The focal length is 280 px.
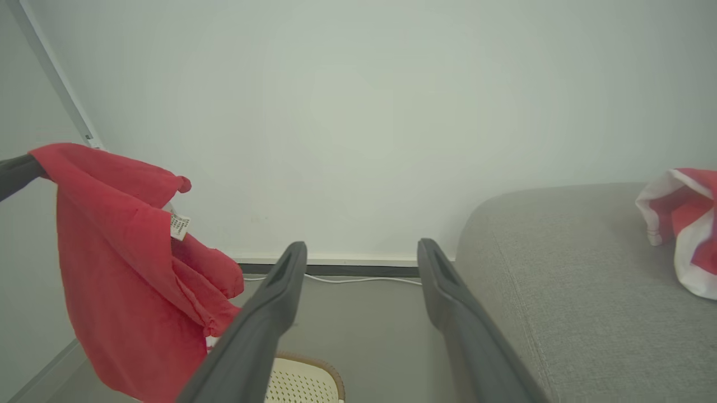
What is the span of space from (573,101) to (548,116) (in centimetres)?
4.9

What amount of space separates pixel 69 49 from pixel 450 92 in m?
0.929

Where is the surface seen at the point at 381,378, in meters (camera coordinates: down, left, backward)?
(0.339, -0.052, -0.601)

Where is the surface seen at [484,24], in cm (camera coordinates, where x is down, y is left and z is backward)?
(-36.3, -23.0, -48.9)

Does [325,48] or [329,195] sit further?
[329,195]

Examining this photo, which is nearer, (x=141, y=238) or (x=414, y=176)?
(x=141, y=238)

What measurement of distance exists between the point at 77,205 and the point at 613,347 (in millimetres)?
412

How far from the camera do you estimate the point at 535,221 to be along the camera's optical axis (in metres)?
0.390

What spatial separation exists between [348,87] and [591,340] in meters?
0.582

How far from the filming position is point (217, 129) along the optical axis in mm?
704

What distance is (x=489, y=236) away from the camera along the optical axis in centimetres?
42.0

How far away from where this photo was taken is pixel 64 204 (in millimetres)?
179

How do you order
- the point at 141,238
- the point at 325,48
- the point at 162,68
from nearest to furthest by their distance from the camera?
the point at 141,238 < the point at 325,48 < the point at 162,68

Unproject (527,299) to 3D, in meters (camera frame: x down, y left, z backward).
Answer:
(0.082, -0.184, -0.295)

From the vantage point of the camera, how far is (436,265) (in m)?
0.097

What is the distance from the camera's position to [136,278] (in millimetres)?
191

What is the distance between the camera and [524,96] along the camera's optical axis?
540 mm

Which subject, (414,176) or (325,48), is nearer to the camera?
(325,48)

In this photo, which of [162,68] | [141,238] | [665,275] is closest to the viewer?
[141,238]

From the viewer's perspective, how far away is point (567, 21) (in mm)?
460

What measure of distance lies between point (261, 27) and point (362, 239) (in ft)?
1.851

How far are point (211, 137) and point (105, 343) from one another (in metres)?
0.648

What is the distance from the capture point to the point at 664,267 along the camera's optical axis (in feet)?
0.856
